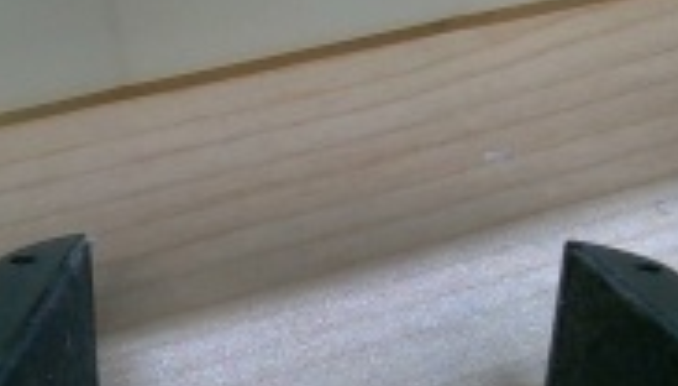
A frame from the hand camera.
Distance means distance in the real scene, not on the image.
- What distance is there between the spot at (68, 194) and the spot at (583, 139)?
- 8.2 cm
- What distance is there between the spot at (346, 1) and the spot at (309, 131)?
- 2.1 cm
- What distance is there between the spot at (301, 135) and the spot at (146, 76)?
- 2.6 cm
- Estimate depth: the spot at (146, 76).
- 12.6 cm
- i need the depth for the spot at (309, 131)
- 13.1 cm
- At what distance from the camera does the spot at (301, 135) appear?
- 13.1 cm
